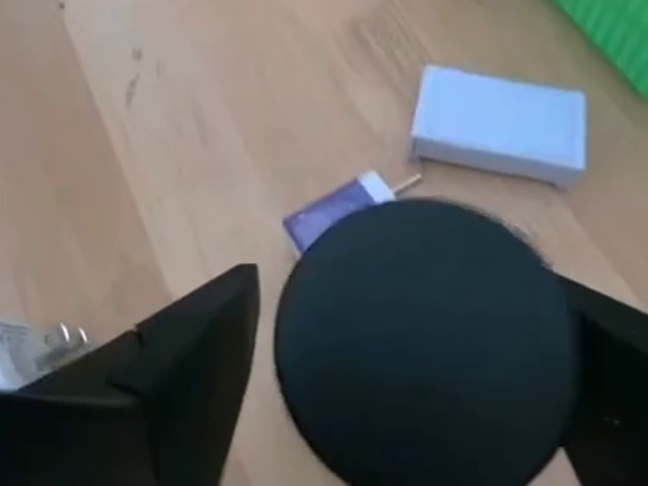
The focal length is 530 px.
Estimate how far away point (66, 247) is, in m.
0.19
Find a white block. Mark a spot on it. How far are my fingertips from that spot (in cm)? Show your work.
Where the fingertips would meet: at (386, 284), depth ≈ 10.9 cm
White block: at (498, 123), depth ≈ 19.3 cm
Forward = object depth − fingertip depth = 19.3 − 10.9 = 8.4 cm
Right of the fingertips ≈ 4.9 cm
Down from the fingertips ≈ -4.4 cm
Total distance = √(forward² + right² + down²) = √(8.4² + 4.9² + (-4.4)²) = 10.7 cm
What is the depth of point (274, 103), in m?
0.22
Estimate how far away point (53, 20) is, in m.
0.24
